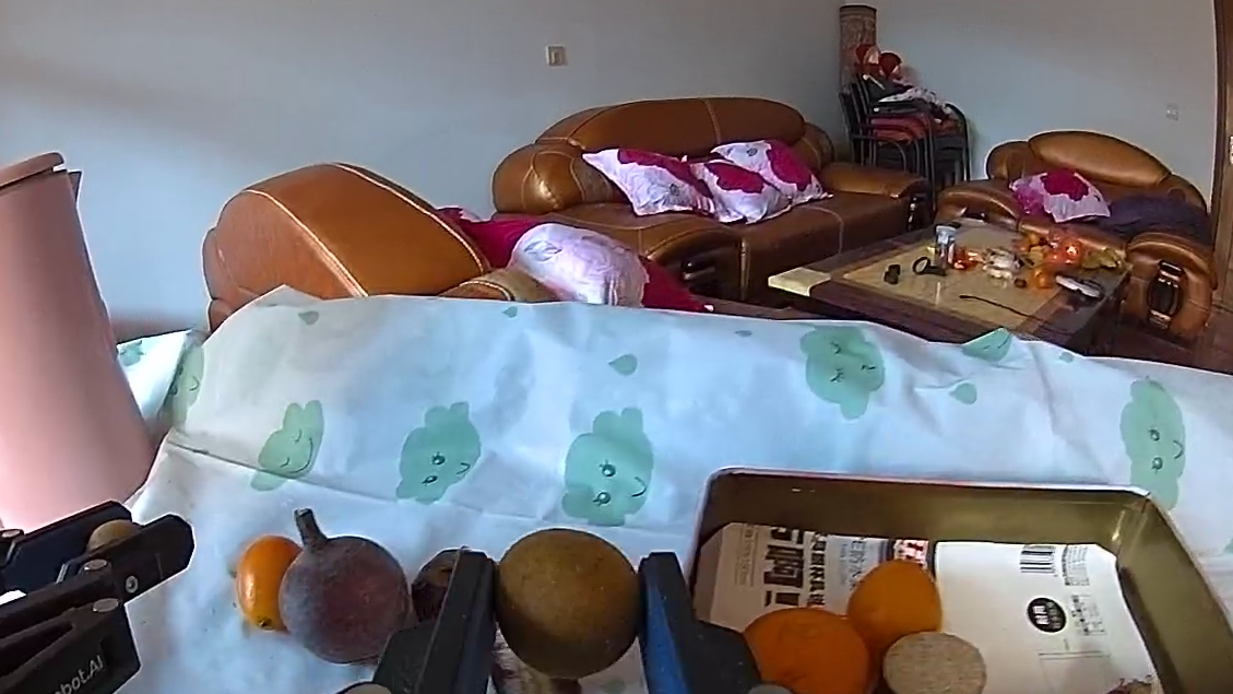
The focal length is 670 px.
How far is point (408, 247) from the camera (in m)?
1.232
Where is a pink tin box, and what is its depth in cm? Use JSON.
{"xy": [1004, 507], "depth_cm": 22.9}
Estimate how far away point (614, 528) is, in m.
0.299
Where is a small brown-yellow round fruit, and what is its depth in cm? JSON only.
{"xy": [567, 591], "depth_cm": 11.1}
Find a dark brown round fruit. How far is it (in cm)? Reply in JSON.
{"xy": [343, 591], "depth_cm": 22.1}
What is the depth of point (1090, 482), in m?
0.245
